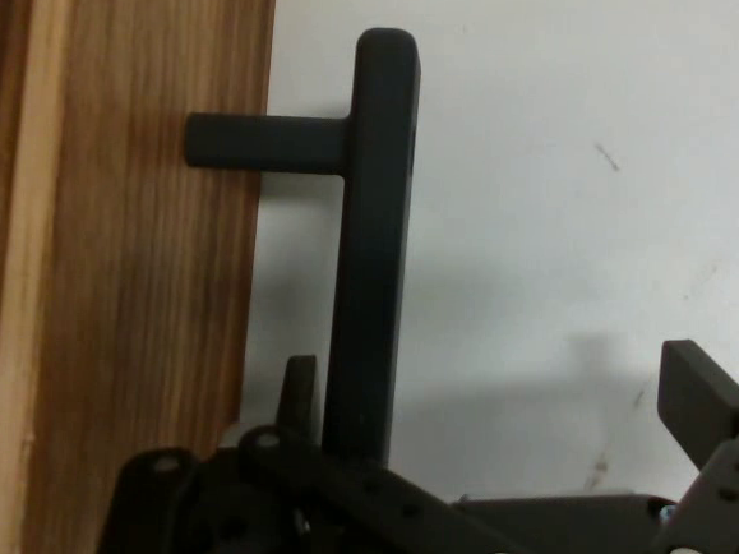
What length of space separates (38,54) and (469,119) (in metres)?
0.14

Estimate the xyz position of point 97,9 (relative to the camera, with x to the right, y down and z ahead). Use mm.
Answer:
(-52, -52, 150)

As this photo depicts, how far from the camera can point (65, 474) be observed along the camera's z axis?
0.497 ft

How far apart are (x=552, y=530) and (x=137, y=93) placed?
0.398 ft

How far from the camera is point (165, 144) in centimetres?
18.2

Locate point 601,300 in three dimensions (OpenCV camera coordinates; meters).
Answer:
(0.068, 0.007, 0.228)

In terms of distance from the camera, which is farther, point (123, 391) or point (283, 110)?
point (283, 110)

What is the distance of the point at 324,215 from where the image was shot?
0.809ft

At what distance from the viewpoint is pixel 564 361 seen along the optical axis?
0.752ft

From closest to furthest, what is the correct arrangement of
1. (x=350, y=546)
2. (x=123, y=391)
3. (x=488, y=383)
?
(x=350, y=546), (x=123, y=391), (x=488, y=383)

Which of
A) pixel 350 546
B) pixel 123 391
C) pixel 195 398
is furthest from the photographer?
pixel 195 398

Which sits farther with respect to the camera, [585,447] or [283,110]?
[283,110]

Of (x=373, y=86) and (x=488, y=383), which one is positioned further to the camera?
(x=488, y=383)

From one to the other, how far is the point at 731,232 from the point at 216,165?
14.5 centimetres

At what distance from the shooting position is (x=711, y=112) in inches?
8.85

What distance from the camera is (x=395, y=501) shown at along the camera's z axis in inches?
4.31

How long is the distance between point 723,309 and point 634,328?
2.4 centimetres

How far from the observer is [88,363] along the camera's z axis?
15.7cm

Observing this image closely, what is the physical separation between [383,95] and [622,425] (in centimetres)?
12.0

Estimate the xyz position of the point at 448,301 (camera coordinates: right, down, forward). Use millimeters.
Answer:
(24, 8, 237)

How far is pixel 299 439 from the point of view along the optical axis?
13.3 cm

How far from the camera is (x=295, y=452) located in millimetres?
128
